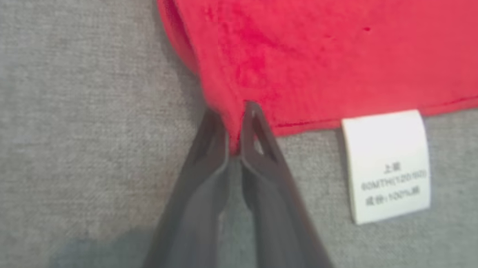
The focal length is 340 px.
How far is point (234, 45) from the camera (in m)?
0.102
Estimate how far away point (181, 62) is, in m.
0.099
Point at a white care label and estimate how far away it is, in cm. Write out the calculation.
Location: (385, 138)
Edges: (381, 115), (394, 216)
Apparent span = sqrt((394 - 381)^2 + (216 - 115)^2) = 102 px
True span: about 3.1 cm
Depth = focal length * true span / apparent span = 340 * 3.1 / 102 = 10.3 cm
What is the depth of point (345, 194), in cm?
10.2
